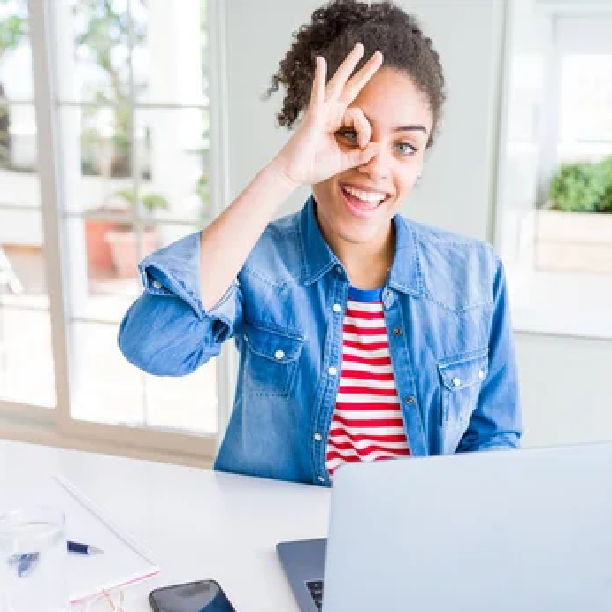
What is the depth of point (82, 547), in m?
1.20
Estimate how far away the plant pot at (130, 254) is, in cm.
397.9
